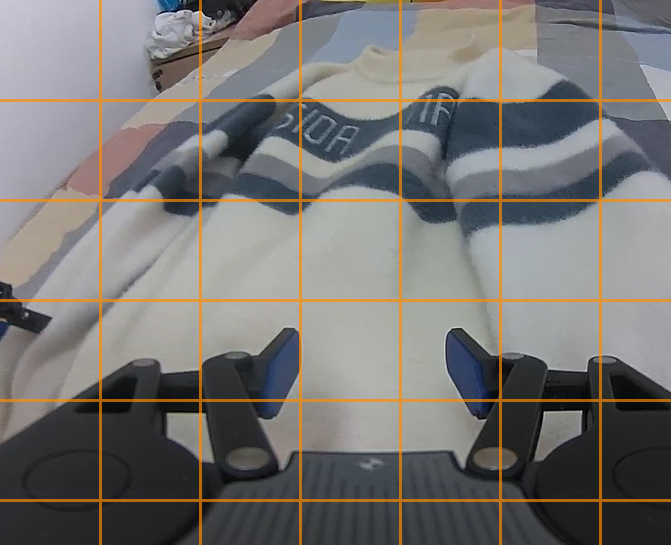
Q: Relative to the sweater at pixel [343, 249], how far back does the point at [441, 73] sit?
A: 19.0 centimeters
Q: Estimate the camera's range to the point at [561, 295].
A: 18.3 centimeters
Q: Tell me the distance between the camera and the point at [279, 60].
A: 74.8 centimeters
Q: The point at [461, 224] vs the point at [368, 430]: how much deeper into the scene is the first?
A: 6.1 centimeters
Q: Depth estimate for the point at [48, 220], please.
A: 54.8 centimeters
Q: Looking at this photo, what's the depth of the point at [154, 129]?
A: 66.0 centimeters
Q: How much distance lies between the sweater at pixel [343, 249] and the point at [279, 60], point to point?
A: 61.8 centimeters
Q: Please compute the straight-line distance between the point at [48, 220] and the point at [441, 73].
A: 62.1 centimeters
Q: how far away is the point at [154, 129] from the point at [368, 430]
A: 65.3 centimeters
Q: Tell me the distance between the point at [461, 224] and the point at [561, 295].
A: 9.9 centimeters
